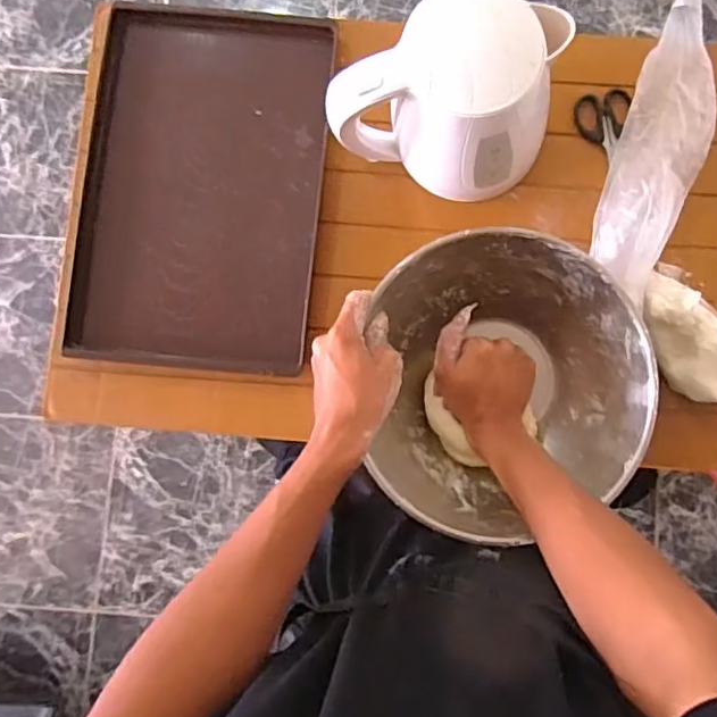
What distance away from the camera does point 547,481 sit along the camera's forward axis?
48.5cm

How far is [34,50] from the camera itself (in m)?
1.49

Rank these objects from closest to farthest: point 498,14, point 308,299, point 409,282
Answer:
point 498,14 → point 409,282 → point 308,299

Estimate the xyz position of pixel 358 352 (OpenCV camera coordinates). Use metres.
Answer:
(0.003, -0.007, 0.524)

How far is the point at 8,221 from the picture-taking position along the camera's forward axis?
4.972ft

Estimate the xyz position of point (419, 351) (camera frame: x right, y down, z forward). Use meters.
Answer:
(0.064, -0.009, 0.635)

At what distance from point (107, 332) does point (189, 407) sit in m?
0.11

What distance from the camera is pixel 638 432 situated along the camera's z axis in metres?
0.53

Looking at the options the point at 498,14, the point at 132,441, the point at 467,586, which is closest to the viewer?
the point at 498,14

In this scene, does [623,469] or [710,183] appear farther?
[710,183]

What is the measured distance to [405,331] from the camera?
61.6 cm

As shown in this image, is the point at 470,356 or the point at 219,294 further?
the point at 219,294

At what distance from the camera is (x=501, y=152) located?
1.590 ft

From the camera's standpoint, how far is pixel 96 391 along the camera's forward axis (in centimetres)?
68.3

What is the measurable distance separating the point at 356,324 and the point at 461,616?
232 millimetres

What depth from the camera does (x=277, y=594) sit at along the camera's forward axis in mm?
466

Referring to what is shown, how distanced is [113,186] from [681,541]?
128.9cm

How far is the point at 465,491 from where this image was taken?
0.60m

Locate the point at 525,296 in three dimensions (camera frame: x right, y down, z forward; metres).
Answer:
(0.165, -0.062, 0.602)

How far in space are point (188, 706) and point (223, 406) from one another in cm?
29.3

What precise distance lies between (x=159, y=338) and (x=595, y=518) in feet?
1.44

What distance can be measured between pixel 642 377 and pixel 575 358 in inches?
3.35

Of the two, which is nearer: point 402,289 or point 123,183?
point 402,289
